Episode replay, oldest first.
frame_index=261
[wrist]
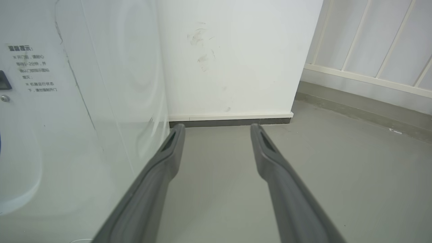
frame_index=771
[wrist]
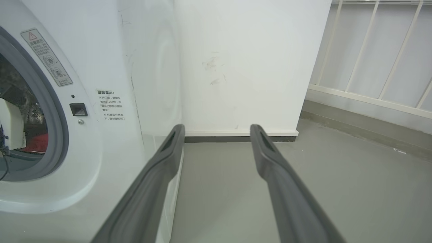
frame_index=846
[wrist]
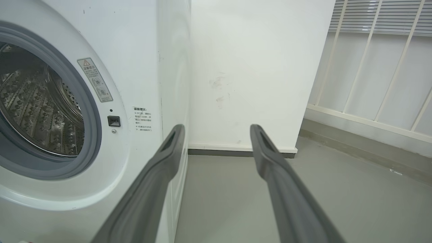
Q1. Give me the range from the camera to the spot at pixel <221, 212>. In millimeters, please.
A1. 711 mm.

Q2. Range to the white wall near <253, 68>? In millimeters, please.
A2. 888 mm from the camera.

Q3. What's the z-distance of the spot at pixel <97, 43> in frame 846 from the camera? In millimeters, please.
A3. Close to 256 mm.

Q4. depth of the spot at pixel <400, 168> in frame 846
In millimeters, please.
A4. Its depth is about 1059 mm.

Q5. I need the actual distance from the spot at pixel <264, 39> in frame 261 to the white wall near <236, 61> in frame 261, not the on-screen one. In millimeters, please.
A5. That's roughly 157 mm.

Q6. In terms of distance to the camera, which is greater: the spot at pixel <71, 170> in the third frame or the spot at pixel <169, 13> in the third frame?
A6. The spot at pixel <71, 170> in the third frame.

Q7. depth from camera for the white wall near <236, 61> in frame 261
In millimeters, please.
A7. The white wall near <236, 61> in frame 261 sits about 790 mm away.

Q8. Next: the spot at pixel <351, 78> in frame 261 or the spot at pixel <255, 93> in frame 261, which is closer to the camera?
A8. The spot at pixel <255, 93> in frame 261, by the look of it.

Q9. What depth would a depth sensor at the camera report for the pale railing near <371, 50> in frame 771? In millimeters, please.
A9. About 1160 mm.

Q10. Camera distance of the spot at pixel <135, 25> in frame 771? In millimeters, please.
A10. About 235 mm.

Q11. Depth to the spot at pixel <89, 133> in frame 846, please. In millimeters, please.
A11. Somewhere near 337 mm.

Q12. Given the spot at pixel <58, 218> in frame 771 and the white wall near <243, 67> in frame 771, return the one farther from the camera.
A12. The white wall near <243, 67> in frame 771 lies farther out.

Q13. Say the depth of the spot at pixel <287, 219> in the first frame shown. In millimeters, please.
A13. Roughly 64 mm from the viewpoint.

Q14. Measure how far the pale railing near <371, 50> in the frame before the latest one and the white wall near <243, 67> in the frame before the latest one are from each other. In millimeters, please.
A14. I get 1068 mm.

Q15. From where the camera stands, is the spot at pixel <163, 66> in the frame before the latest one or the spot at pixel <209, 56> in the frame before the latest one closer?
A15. Going with the spot at pixel <163, 66> in the frame before the latest one.

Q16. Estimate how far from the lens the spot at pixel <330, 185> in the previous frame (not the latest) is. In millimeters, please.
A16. Its depth is about 768 mm.

